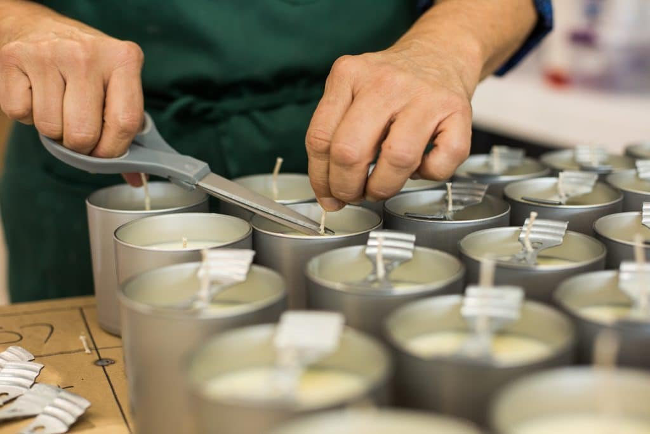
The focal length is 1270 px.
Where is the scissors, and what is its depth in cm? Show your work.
Location: (179, 175)
Endpoints: (39, 136), (332, 232)
Size in the image = √((332 − 39)² + (232 − 136)²) = 308 px
Real size ≈ 18.1 cm
Distance = focal length × real size / size in the image = 1270 × 18.1 / 308 = 74.6 cm
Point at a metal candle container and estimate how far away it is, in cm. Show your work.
Location: (461, 372)
Endpoints: (396, 367), (574, 341)
Size in the image = √((574 − 396)² + (367 − 341)²) = 180 px
Real size ≈ 7.6 cm
Distance = focal length × real size / size in the image = 1270 × 7.6 / 180 = 53.6 cm
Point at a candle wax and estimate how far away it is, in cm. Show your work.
Location: (305, 392)
Endpoints: (205, 384), (365, 387)
Size in the image = √((365 − 205)² + (387 − 384)²) = 160 px
Real size ≈ 6.8 cm
Distance = focal length × real size / size in the image = 1270 × 6.8 / 160 = 54.0 cm
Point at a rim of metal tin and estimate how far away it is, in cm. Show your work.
Location: (284, 405)
Endpoints: (188, 381), (391, 373)
Size in the image = √((391 − 188)² + (381 − 373)²) = 203 px
Real size ≈ 8.0 cm
Distance = focal length × real size / size in the image = 1270 × 8.0 / 203 = 50.0 cm
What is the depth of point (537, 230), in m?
0.67
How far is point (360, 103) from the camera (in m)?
0.69
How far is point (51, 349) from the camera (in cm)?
71.4
